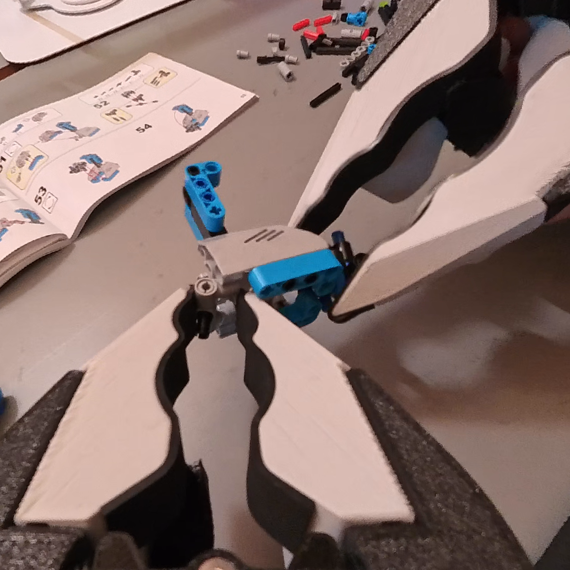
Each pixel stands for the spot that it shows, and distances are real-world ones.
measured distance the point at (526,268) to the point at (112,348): 21.7 cm
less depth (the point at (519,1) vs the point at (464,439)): The point at (519,1)
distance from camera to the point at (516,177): 12.2 cm
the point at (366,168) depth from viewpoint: 15.3 cm
